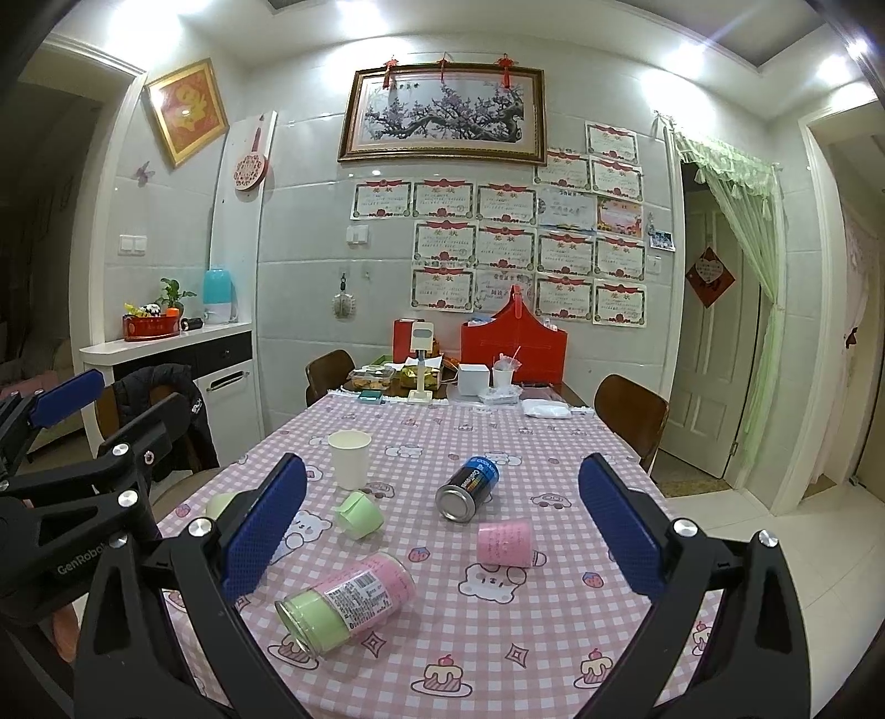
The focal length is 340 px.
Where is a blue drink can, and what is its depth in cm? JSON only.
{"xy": [468, 488], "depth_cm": 46.5}
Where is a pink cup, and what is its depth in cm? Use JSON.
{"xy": [506, 542], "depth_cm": 36.1}
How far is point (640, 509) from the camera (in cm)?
7.6
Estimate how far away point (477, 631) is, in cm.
27.2
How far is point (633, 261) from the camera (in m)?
1.36
